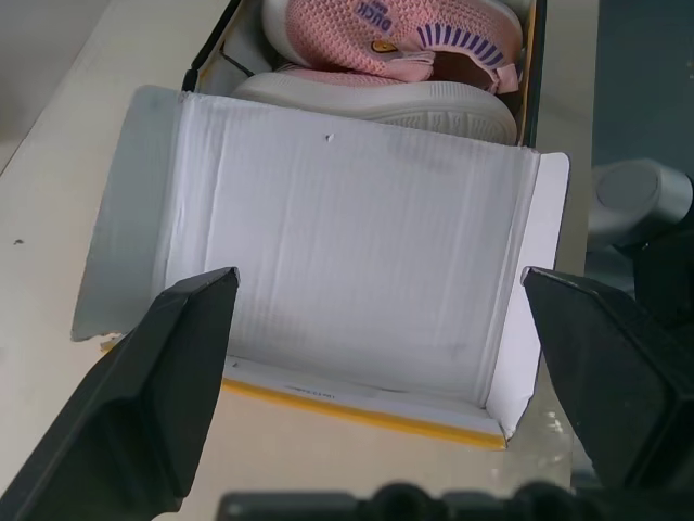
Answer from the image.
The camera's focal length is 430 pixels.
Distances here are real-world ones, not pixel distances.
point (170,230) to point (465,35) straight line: 188mm.
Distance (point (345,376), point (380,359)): 19mm.
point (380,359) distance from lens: 208mm.
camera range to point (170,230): 210mm.
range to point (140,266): 206mm.
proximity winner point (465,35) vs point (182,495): Point (182,495).
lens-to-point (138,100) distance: 200mm.
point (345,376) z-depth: 211mm.
